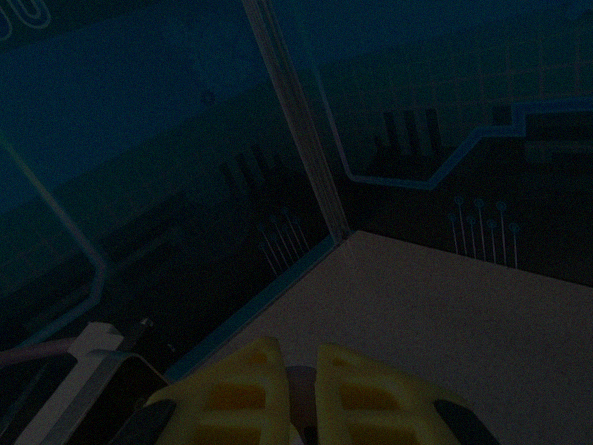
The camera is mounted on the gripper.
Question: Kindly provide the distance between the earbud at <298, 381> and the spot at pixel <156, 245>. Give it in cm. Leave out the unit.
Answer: 66.6

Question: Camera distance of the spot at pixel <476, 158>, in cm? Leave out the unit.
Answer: 58.2

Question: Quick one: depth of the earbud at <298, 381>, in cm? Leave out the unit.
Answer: 8.6

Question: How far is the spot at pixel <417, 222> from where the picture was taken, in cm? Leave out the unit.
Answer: 75.6

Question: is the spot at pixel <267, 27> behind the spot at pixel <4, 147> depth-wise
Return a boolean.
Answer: True

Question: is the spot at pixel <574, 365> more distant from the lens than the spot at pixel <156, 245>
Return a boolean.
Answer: False

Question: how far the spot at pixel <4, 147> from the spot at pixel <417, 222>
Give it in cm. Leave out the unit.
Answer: 72.9

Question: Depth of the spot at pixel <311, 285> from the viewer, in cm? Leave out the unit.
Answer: 80.0

